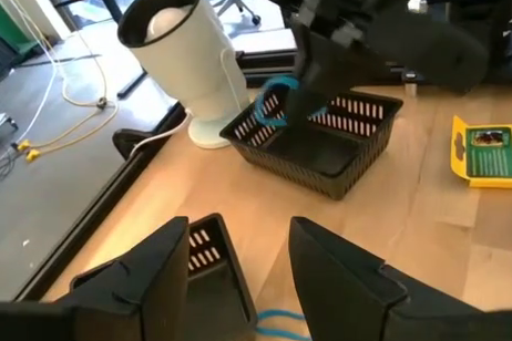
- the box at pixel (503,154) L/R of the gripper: right
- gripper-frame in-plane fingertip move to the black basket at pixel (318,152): right: 12 centimeters, down: 6 centimeters
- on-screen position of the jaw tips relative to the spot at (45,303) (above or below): above
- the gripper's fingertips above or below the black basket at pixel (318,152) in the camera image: below
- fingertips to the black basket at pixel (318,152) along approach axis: 29 centimeters
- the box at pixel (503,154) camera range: 30 centimeters
